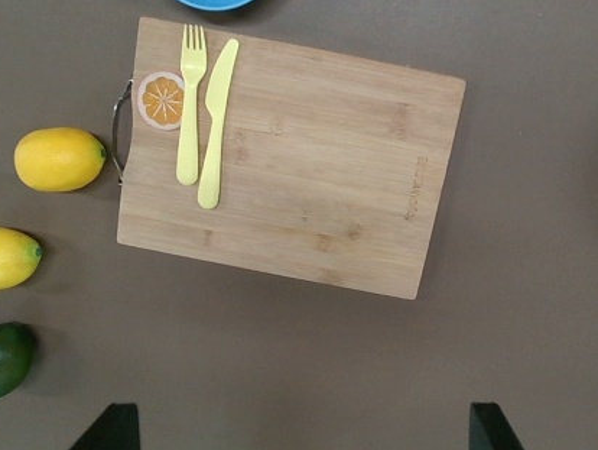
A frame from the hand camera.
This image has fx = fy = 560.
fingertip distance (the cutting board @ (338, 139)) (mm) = 426
